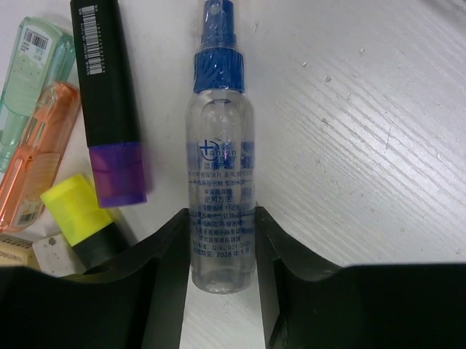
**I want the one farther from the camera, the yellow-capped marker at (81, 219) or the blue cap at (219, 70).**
the yellow-capped marker

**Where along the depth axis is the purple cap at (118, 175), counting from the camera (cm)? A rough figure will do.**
14 centimetres

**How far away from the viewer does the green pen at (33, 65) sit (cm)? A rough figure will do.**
14 centimetres

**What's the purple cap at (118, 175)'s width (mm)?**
25 millimetres

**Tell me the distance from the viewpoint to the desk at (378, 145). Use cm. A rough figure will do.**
14 centimetres

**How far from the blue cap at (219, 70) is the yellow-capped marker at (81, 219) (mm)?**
104 millimetres

